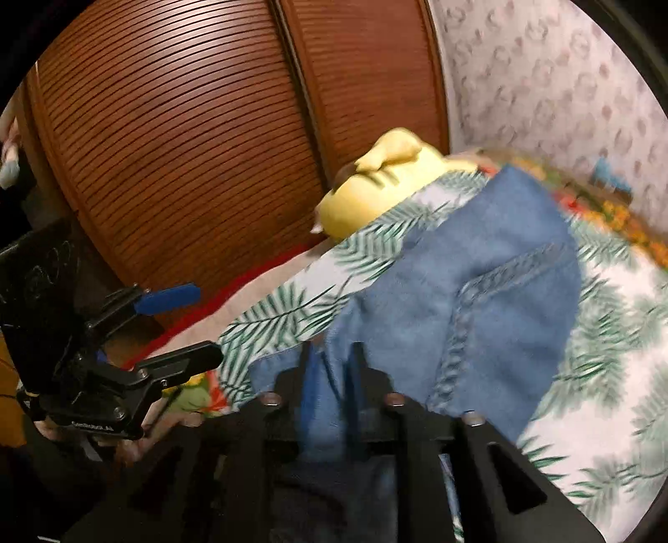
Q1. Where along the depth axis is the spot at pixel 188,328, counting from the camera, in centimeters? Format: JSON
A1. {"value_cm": 66.8}

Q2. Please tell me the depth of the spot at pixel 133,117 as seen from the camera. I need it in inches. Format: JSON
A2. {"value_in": 15.7}

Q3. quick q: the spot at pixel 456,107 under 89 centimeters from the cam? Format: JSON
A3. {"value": false}

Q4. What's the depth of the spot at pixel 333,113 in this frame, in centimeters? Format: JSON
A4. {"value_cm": 70.0}

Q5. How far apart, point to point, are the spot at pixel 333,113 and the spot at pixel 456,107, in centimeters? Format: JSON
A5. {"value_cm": 137.7}

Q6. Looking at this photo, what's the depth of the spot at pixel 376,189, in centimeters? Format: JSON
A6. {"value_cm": 58.1}

